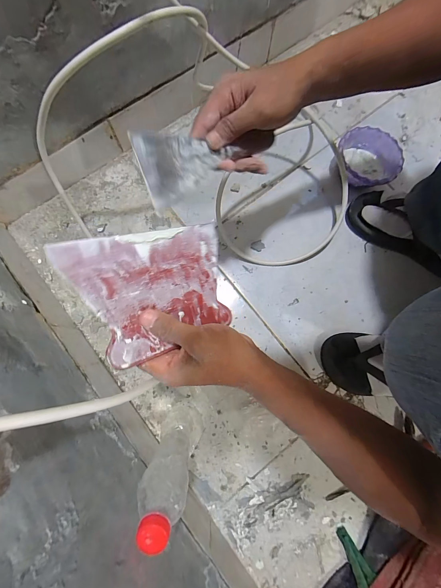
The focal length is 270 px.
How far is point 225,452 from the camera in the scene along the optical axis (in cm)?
46.9

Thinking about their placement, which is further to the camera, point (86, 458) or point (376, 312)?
point (376, 312)

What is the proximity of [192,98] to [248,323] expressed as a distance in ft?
1.619

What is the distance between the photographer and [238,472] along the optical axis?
465mm

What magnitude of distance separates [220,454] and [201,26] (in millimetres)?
638

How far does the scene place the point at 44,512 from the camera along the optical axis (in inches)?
7.95

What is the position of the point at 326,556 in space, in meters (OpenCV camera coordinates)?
(0.175, 0.431, 0.438)

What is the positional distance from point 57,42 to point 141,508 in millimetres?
581

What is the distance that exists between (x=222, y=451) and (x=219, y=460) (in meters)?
0.015

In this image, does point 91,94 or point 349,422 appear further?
point 91,94

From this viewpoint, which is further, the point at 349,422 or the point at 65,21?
the point at 65,21

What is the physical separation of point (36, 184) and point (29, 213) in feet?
0.237

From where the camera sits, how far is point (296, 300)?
51.5 centimetres

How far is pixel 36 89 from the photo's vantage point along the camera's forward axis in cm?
37.9

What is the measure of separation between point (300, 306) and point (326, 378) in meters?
0.141

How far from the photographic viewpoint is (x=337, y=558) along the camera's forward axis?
1.434ft

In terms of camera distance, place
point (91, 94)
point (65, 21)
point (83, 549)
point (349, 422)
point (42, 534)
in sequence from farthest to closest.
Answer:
1. point (91, 94)
2. point (65, 21)
3. point (349, 422)
4. point (83, 549)
5. point (42, 534)

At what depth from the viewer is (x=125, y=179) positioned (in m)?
0.563

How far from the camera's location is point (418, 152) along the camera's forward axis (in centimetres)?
58.2

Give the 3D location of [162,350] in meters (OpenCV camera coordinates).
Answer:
(-0.056, 0.054, 0.257)

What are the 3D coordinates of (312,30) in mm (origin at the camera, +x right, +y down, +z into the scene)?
(221, -631, 624)

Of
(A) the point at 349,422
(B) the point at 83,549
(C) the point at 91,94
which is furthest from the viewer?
(C) the point at 91,94

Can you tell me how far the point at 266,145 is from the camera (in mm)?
319
